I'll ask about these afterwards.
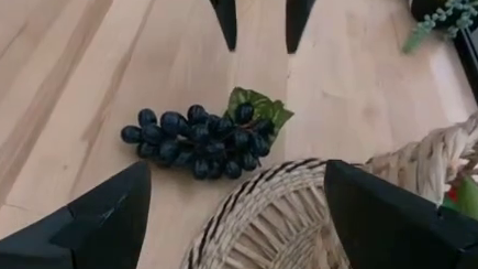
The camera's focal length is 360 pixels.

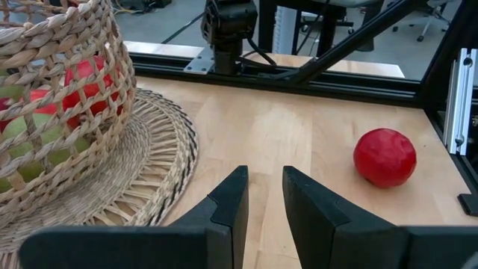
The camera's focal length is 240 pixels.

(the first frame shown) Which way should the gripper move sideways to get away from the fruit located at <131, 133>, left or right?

Right.

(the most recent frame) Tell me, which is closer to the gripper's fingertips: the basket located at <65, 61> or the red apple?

The basket.

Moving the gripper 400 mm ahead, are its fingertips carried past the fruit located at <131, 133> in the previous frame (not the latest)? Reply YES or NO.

YES.

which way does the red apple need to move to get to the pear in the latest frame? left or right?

Left.

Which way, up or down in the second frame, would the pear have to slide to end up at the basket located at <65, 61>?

Up.

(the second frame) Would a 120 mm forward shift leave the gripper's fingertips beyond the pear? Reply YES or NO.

YES.

